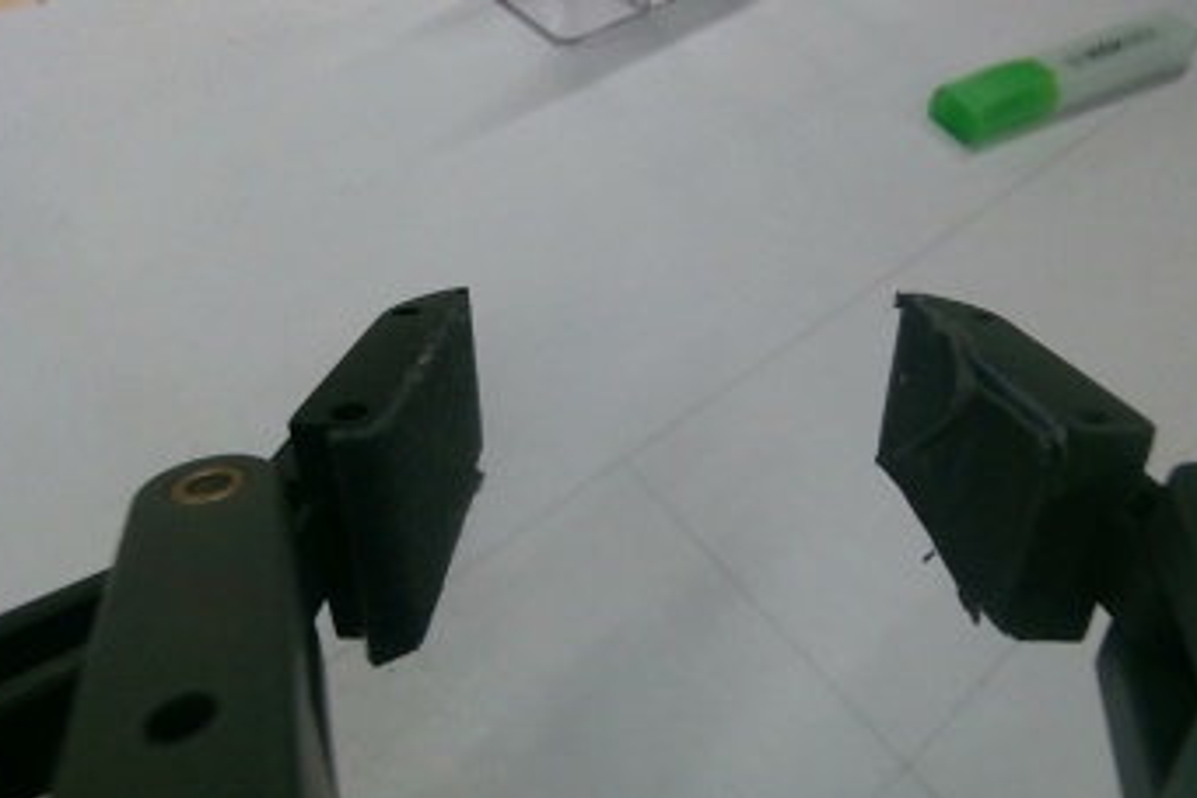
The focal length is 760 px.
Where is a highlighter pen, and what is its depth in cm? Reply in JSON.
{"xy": [1023, 92], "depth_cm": 26.3}
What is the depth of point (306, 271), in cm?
22.4
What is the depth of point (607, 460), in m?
0.20
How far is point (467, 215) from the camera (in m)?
0.24
